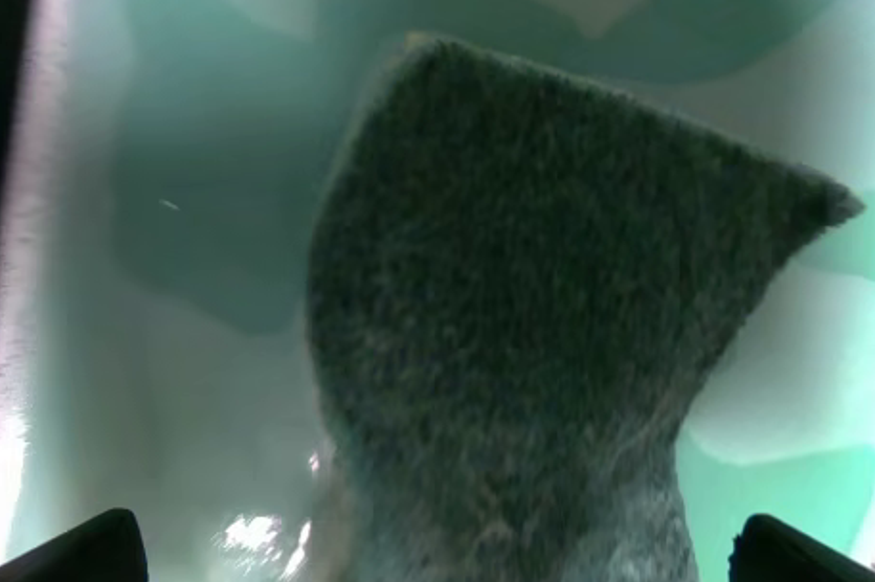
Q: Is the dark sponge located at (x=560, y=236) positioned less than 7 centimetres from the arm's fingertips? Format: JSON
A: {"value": true}
